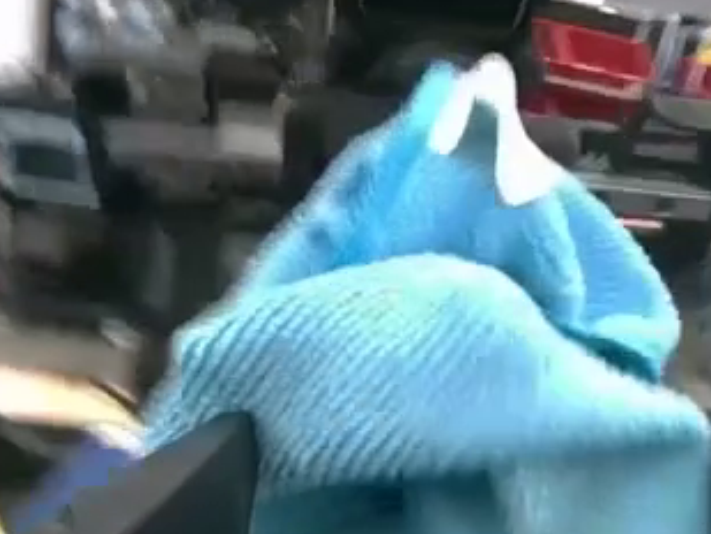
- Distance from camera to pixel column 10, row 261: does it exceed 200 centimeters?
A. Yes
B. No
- A
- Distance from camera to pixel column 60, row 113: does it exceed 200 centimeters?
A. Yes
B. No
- A
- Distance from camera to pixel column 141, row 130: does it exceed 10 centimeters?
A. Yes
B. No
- A
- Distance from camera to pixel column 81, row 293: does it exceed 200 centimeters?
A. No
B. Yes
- B
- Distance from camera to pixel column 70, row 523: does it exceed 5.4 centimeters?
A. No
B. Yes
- B
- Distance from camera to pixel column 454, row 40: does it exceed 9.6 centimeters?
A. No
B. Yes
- B
